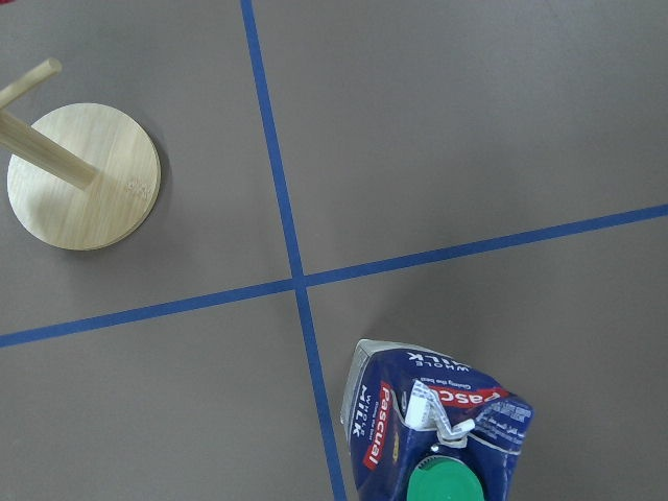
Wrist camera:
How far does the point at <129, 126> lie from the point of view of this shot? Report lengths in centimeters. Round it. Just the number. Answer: 42
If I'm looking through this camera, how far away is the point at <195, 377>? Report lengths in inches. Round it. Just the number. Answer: 16
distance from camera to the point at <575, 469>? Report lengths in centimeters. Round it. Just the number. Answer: 40
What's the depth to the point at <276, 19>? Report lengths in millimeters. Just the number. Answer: 446
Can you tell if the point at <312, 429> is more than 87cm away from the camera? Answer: Nope.
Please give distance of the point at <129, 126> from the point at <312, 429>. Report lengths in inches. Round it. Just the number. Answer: 12
